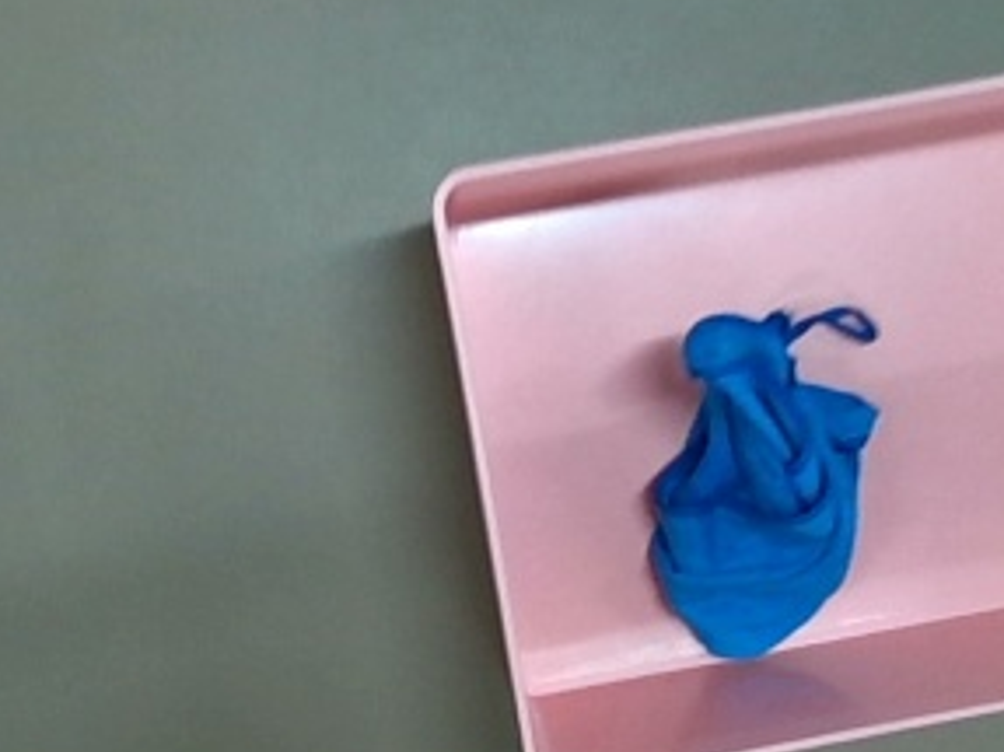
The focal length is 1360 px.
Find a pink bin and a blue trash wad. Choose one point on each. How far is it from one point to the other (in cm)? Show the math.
Pink bin: pixel (879, 715), depth ≈ 53.9 cm
Blue trash wad: pixel (757, 505), depth ≈ 57.2 cm
Gap in the image plane ≈ 9.3 cm
Depth gap = 57.2 - 53.9 = 3.3 cm
Total distance = sqrt(gap in the image plane^2 + depth gap^2) = sqrt(9.3^2 + 3.3^2) = 9.9 cm
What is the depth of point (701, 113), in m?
0.575
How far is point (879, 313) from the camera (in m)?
0.595
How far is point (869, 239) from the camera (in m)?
0.589
